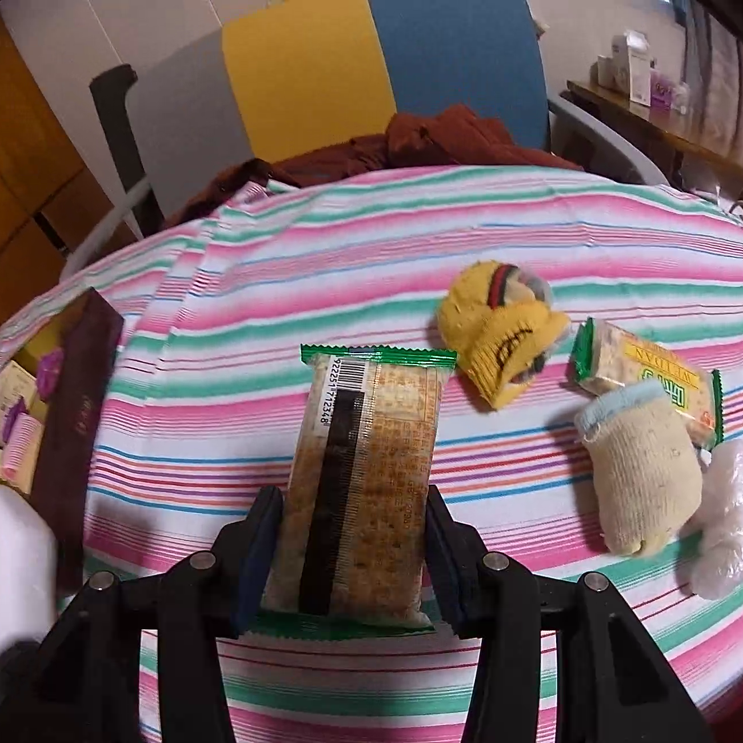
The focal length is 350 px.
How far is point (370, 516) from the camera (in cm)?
10.8
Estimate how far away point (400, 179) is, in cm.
32.1
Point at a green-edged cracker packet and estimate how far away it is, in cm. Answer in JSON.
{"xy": [350, 545], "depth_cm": 10.5}
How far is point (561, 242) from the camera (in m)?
0.229
